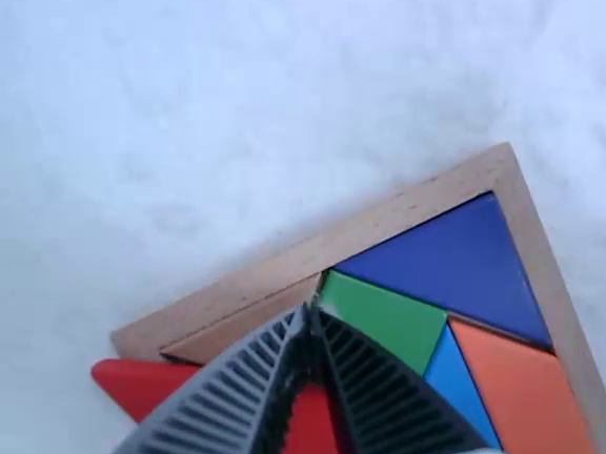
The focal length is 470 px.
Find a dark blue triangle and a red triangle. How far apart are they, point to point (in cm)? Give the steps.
Dark blue triangle: pixel (452, 259), depth: about 12.8 cm
Red triangle: pixel (132, 383), depth: about 12.8 cm
Difference across the image: about 9.2 cm
Depth difference = 12.8 - 12.8 = 0.0 cm
Straight-line distance = sqrt(difference across the image^2 + depth difference^2) = sqrt(9.2^2 + 0.0^2) = 9.2 cm
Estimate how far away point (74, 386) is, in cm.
13.5
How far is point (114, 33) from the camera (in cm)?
12.5
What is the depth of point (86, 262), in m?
0.131
